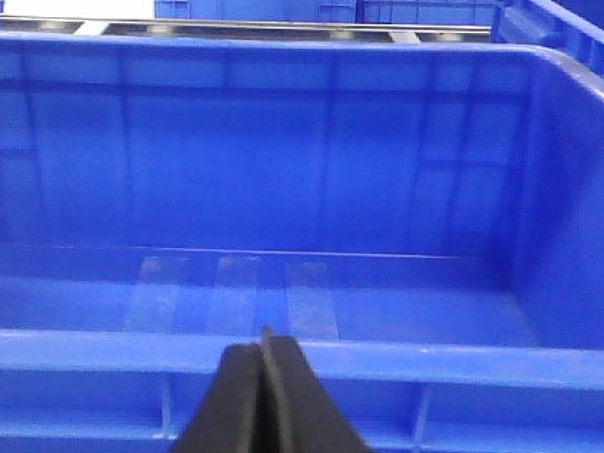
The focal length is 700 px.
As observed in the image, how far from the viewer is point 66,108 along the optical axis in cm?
46.5

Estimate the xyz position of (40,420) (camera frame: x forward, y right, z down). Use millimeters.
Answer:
(194, -72, 54)

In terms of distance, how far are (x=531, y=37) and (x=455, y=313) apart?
272mm

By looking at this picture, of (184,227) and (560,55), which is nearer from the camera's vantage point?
(560,55)

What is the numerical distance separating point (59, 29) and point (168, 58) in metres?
0.69

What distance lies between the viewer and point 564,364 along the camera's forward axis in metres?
0.19

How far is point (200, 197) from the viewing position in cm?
50.3

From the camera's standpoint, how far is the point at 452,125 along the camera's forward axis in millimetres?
485

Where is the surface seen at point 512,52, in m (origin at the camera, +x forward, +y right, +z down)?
(0.464, 0.135, -0.112)

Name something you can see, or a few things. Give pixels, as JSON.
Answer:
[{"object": "box", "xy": [223, 353]}]

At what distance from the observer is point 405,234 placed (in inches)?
20.67

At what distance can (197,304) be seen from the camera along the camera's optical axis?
1.547 ft

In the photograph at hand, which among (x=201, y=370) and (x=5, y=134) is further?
(x=5, y=134)

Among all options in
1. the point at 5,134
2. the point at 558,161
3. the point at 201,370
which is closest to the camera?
the point at 201,370

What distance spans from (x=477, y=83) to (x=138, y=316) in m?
0.27

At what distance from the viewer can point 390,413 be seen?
0.645 feet

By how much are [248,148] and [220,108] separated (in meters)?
0.04

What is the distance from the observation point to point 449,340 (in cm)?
45.8
